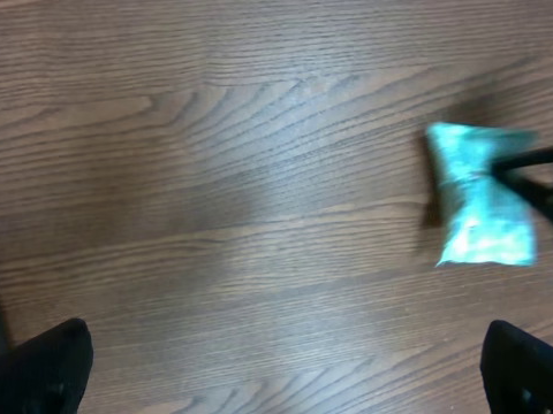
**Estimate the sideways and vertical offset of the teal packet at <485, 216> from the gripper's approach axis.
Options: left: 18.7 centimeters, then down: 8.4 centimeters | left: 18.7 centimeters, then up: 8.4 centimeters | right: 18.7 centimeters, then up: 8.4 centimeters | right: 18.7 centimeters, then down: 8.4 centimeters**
right: 18.7 centimeters, then down: 8.4 centimeters

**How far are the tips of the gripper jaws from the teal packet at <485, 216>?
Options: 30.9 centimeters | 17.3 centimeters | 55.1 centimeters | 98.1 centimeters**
30.9 centimeters

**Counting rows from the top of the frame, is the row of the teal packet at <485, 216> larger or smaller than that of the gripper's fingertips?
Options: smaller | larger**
smaller

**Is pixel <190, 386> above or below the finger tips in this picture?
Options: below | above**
below

